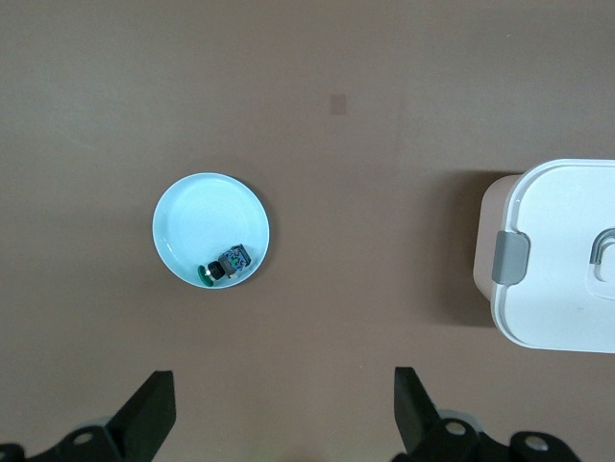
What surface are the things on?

They are on a plain, brownish-grey flat surface.

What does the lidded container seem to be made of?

Plastic

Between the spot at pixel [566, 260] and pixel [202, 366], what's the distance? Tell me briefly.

approx 57.4 centimeters

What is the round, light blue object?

A plate

